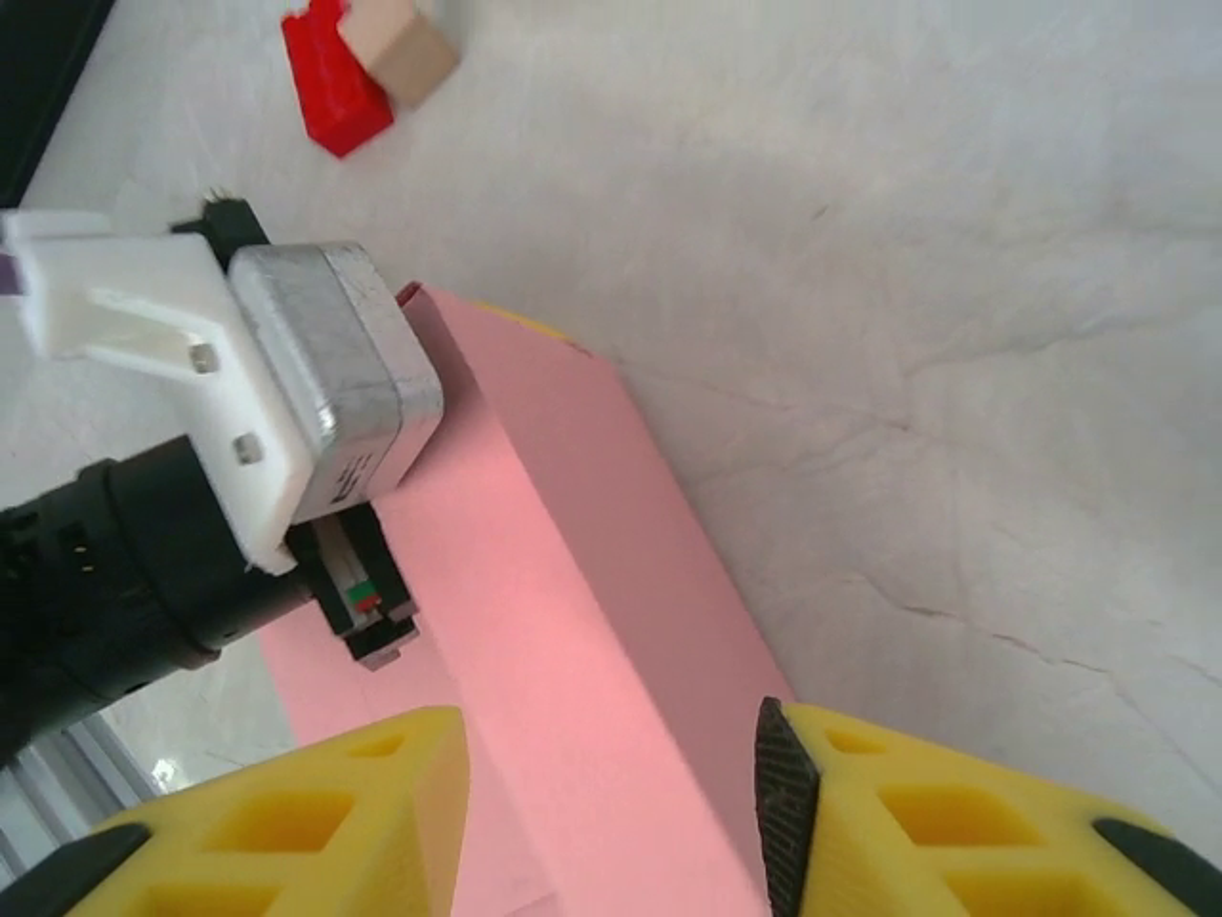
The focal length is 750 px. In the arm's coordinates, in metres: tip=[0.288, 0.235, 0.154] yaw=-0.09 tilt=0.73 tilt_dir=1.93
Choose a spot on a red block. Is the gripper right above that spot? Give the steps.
Red block: at (329, 77)
Where the gripper would land: (781, 661)
Gap right in the picture ≈ -0.172 m
Gap up in the picture ≈ 0.233 m
Picture right, in the arm's axes = (cos(yaw), sin(yaw)) = (cos(-0.09), sin(-0.09)) = (0.996, -0.090)
Picture up, in the arm's axes = (-sin(yaw), cos(yaw)) = (0.090, 0.996)
Move = gap right × picture right + gap up × picture up = -0.172 × (0.996, -0.090) + 0.233 × (0.090, 0.996) = (-0.150, 0.248) m
Goal = tip + move = (0.288, 0.235) + (-0.150, 0.248) = (0.138, 0.483) m
Distance to move = √((-0.150)² + 0.248²) = 0.290 m
Lined up (within 0.02 m)? 0.290 ≥ 0.02, so no
